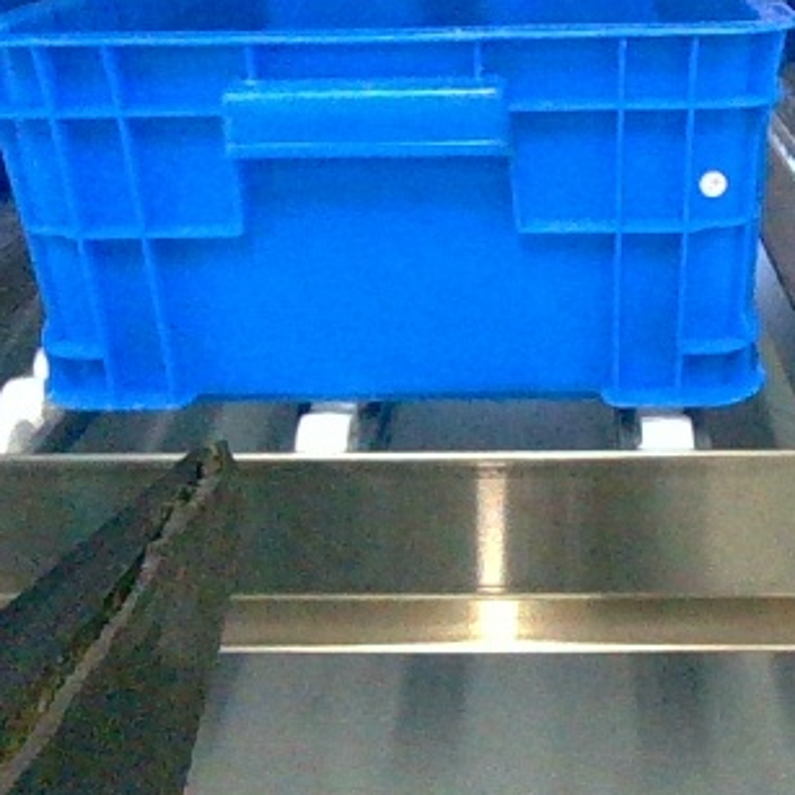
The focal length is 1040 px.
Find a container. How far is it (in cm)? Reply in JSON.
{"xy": [376, 177], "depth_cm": 39.2}
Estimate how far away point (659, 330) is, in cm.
42.7
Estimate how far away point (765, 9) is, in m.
0.396
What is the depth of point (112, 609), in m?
0.078
